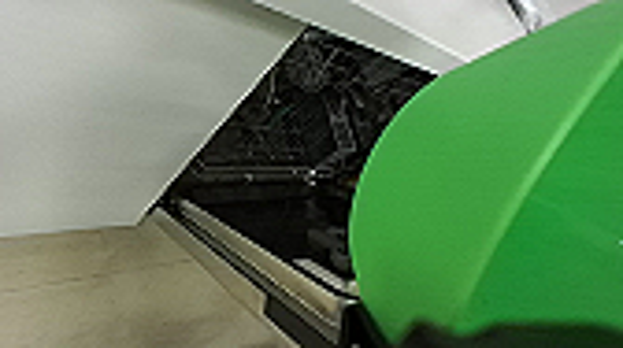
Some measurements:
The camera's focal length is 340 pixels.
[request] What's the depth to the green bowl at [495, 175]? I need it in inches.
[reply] ~3 in
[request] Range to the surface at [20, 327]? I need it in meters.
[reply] ~0.71 m
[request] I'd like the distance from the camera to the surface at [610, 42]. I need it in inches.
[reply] ~3 in
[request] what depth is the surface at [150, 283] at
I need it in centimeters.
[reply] ~89 cm
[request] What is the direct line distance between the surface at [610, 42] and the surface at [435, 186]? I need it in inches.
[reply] ~2 in
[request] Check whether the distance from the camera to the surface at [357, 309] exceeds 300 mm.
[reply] no
